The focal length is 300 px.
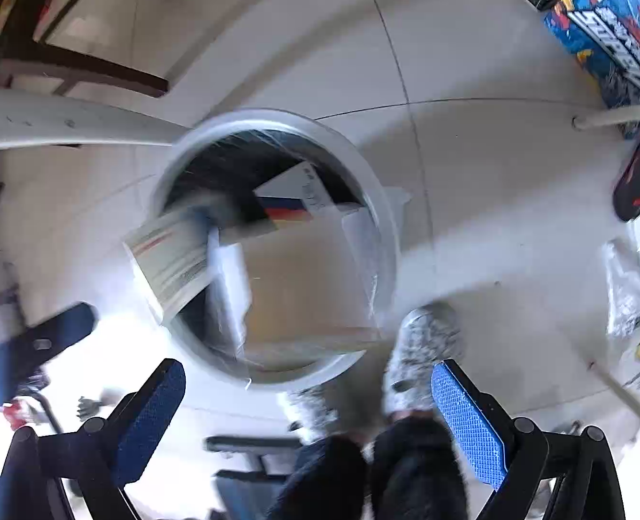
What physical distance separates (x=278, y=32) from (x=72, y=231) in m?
0.787

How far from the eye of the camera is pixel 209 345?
0.916 ft

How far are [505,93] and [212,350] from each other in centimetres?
55.4

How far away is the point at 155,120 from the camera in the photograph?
1.304 feet

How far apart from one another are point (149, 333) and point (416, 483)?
2.156 feet

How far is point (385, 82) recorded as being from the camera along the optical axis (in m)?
0.402

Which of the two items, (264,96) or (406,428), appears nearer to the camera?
(406,428)

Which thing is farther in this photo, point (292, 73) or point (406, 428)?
point (292, 73)

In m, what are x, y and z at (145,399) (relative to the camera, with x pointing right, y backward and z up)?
(-0.057, -0.076, -0.045)

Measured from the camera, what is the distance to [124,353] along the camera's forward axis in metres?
0.683

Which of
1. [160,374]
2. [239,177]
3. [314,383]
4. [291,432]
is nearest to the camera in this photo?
[160,374]

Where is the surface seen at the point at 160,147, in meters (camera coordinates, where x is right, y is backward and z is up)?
(-0.328, -0.523, 0.240)

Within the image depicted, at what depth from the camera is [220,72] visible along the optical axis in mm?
462

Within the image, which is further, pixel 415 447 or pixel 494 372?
pixel 494 372

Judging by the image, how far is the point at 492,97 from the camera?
36.1cm

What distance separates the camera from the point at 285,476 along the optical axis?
1.830 feet

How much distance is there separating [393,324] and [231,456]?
57.8cm

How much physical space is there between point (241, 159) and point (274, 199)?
5.9 cm

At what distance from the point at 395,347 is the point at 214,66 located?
61.2 centimetres

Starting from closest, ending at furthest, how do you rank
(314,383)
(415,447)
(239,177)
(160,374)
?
(160,374)
(314,383)
(239,177)
(415,447)

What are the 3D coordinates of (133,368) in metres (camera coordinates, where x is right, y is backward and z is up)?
(-0.536, -0.684, -0.305)

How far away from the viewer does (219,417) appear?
624mm

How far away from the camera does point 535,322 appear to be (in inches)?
16.03
